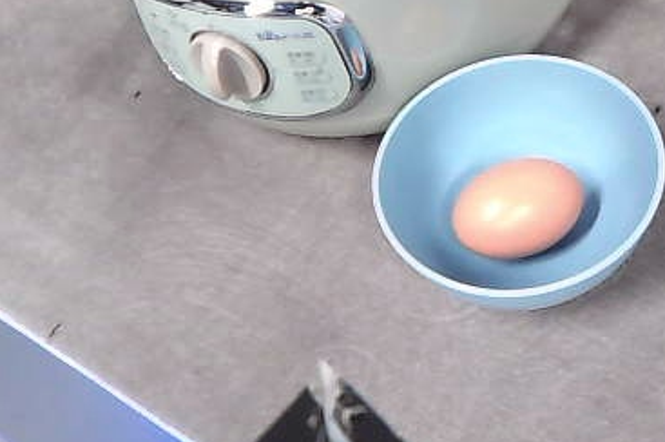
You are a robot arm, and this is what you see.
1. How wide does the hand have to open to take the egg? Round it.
Maybe 2 inches.
